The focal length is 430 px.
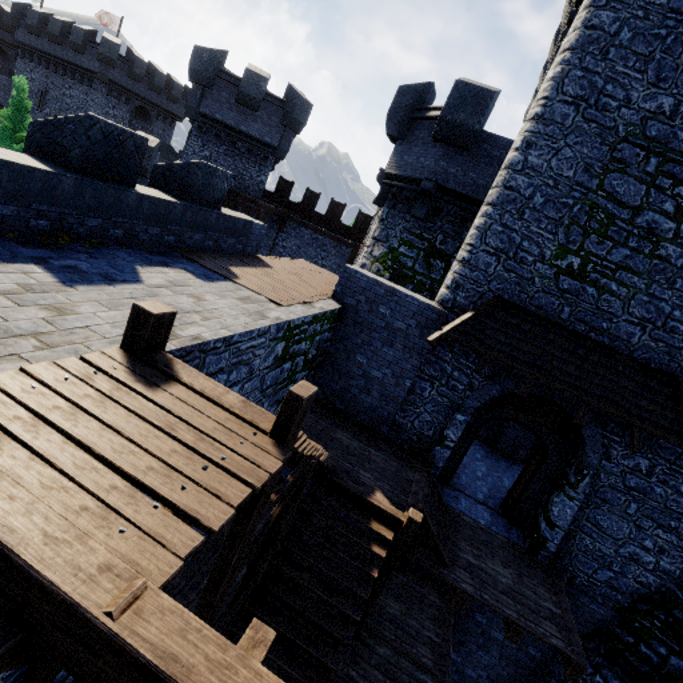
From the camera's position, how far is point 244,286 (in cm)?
895

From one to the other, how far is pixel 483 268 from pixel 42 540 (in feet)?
34.4

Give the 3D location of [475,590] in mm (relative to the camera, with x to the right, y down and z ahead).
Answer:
(2773, 5156, 9077)

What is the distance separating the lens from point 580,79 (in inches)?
376

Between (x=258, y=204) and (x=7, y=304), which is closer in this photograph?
(x=7, y=304)

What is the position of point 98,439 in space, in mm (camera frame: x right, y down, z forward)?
(-1620, 647, 2799)

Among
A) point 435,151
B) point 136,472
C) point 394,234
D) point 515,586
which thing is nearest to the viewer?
point 136,472

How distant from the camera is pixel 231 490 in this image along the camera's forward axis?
2.91 metres

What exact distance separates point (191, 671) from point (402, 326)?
1017 centimetres

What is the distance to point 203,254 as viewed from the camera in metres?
10.2

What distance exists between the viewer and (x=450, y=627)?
35.9 ft

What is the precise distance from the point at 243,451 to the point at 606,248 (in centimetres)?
992

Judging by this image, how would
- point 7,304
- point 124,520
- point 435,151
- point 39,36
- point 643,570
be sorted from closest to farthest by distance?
point 124,520, point 7,304, point 643,570, point 435,151, point 39,36

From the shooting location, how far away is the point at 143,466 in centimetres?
276

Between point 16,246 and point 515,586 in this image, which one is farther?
point 515,586

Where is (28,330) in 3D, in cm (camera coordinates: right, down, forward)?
(-298, -11, 396)

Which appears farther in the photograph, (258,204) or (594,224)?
(258,204)

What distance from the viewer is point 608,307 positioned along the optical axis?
10.1 meters

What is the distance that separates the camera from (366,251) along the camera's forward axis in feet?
59.5

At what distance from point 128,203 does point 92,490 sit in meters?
6.80

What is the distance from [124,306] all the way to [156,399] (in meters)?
2.52

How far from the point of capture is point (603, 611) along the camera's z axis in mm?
11045

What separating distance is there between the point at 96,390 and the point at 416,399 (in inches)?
368
